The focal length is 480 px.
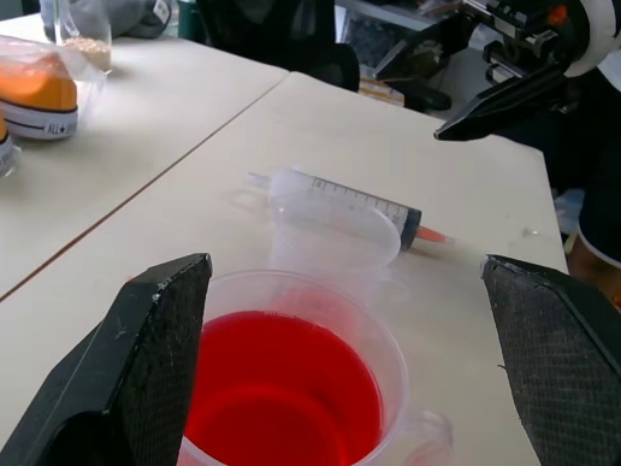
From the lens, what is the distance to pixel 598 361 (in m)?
0.064

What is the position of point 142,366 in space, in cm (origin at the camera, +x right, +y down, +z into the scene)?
(-2.3, 1.8, 6.4)

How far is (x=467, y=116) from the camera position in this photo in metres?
0.275

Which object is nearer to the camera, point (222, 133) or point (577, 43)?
point (577, 43)

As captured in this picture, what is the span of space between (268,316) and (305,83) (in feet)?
1.849

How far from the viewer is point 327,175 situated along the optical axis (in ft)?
1.590

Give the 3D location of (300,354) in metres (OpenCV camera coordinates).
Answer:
(-0.005, 0.057, 0.220)

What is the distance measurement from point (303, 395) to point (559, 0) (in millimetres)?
267

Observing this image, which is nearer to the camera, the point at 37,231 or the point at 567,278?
the point at 567,278

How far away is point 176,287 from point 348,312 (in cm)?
13.4

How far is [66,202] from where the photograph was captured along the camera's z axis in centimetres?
36.8

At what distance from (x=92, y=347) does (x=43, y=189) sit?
0.365m

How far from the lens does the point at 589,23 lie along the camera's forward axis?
0.921 ft

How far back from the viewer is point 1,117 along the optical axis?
1.216 ft

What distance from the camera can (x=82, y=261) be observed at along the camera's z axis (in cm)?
32.2

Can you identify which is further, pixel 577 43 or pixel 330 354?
pixel 577 43

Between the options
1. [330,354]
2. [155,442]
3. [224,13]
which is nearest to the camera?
[155,442]

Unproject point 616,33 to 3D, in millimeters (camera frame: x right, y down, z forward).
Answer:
(190, -124, 294)

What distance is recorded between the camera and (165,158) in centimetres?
45.1

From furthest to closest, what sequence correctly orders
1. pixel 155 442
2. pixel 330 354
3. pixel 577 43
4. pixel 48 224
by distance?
1. pixel 48 224
2. pixel 577 43
3. pixel 330 354
4. pixel 155 442

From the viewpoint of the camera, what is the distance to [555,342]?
2.90 inches

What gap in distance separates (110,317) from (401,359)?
13.9 cm
